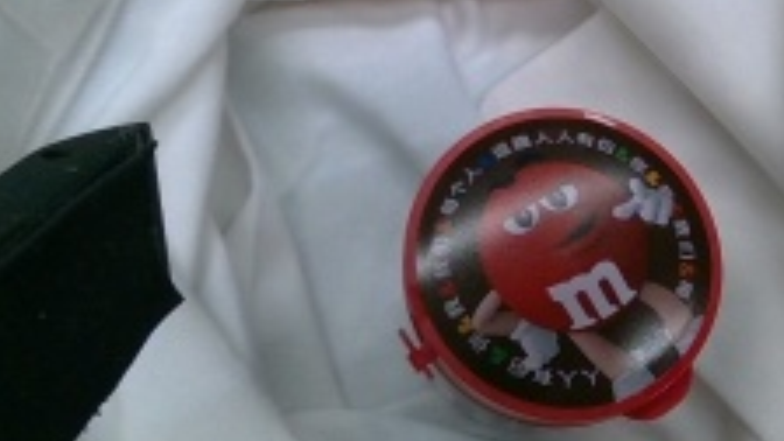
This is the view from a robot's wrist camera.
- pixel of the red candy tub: (558, 264)
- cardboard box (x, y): Cardboard box not visible.
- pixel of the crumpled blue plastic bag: Not in frame.
